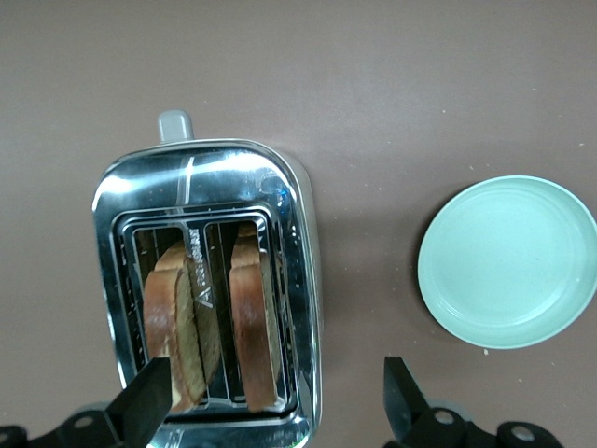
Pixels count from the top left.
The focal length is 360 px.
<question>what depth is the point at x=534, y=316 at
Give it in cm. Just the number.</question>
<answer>41.9</answer>
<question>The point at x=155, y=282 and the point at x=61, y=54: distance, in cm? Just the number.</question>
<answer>35.6</answer>
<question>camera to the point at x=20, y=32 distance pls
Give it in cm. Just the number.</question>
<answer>41.1</answer>
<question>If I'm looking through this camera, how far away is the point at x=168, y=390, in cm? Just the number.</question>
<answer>14.9</answer>
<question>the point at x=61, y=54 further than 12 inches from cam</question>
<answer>yes</answer>
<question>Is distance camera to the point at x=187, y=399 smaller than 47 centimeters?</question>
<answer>yes</answer>
